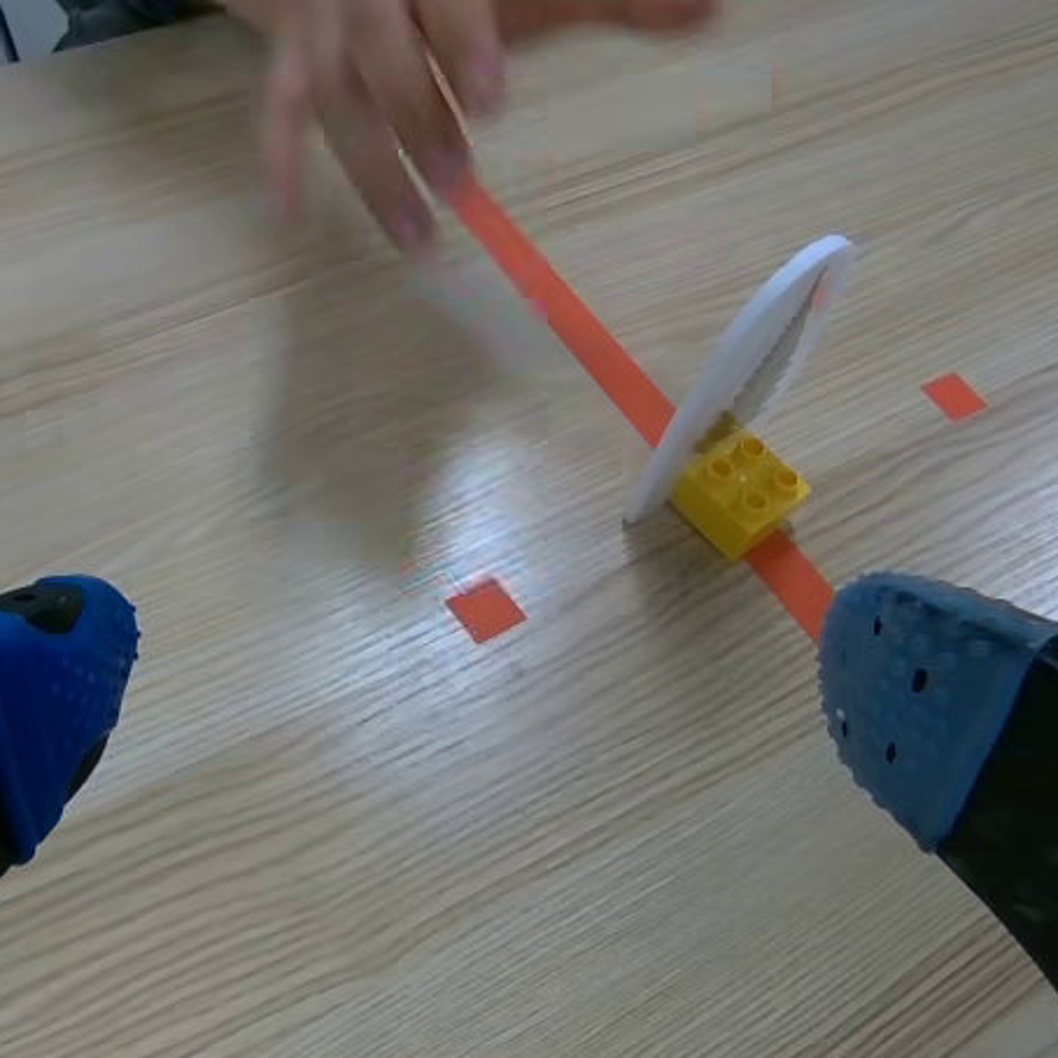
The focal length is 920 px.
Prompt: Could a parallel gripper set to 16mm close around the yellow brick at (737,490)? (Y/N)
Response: N.

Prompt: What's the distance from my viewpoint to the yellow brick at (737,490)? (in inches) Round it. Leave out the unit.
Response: 12

